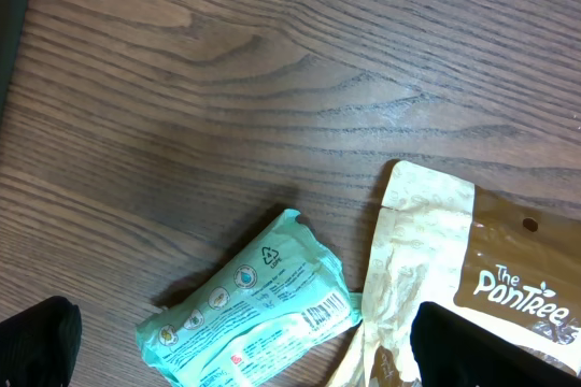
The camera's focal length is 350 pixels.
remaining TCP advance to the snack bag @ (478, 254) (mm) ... 70
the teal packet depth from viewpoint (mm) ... 192
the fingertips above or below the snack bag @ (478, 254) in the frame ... below
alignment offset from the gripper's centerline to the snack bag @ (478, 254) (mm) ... 118 right, then 30 down
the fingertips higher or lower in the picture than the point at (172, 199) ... lower
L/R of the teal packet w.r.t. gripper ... right
